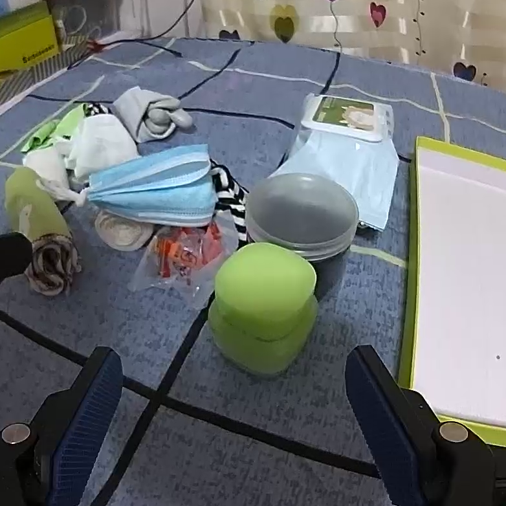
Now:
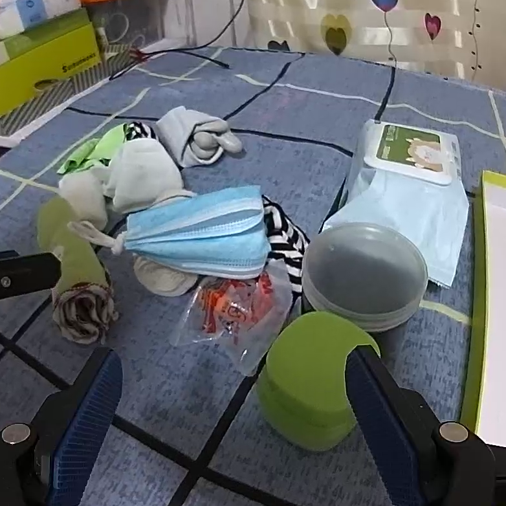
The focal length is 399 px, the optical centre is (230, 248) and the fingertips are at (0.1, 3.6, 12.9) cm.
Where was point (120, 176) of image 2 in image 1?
[81, 149]
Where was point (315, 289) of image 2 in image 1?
[256, 225]
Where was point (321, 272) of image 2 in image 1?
[262, 212]
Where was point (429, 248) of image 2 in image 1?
[362, 196]
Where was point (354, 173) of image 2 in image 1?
[294, 138]
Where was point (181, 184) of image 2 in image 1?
[137, 154]
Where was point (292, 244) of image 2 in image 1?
[238, 200]
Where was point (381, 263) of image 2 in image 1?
[316, 204]
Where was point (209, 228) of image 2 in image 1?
[162, 180]
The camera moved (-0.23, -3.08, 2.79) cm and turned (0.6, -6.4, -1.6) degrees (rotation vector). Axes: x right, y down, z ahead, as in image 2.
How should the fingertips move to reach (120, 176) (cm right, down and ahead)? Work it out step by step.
Match in image 1: (81, 149)
Lens distortion: too large to triangulate
Estimated depth ~ 32.8 cm
Right of the camera ~ -9.4 cm
Down from the camera ~ -6.1 cm
Offset = (right, down, depth) - fingertips = (-9.4, -6.1, 32.8) - (0.1, 3.6, 12.9) = (-9.5, -9.7, 19.9) cm
Would the fingertips close on that exact spot? no
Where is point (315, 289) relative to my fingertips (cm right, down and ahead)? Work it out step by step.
Match in image 1: (256, 225)
Lens distortion: small
Corrected for the turn = (256, 225) rotated by (-0.6, 6.4, 1.6) degrees = (302, 230)
Shift in y = 230 - 289 = -59 px
Pixels from centre = 230 - 248 = -18 px
Depth = (focal length * move down - pixels from centre * move ahead) / shift = (399 * (-3.08) - (-18) * 2.79) / (-59) = (-1228.92 - (-50.22)) / (-59) = -1178.7 / (-59) = 20.0 cm
Right of the camera = (x - centre x) * depth / focal length = (315 - 230) * 20.0 / 399 = 4.3 cm
Down from the camera = (y - centre y) * depth / focal length = (289 - 248) * 20.0 / 399 = 2.1 cm
Offset = (right, down, depth) - fingertips = (4.3, 2.1, 20.0) - (0.1, 3.6, 12.9) = (4.2, -1.5, 7.1) cm
Would the fingertips close on that exact spot? no
